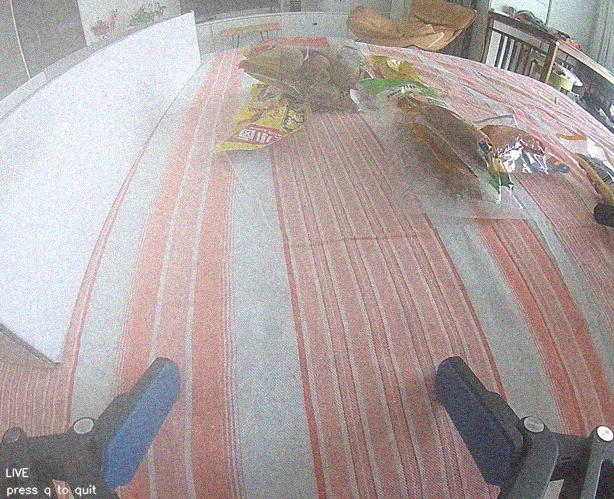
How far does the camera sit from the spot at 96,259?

144 millimeters

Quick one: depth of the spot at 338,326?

119 millimeters

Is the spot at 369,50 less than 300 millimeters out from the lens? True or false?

false

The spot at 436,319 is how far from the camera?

120 millimeters

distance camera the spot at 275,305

126 millimeters

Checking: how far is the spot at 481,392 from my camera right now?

75 millimeters

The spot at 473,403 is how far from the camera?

74 millimeters

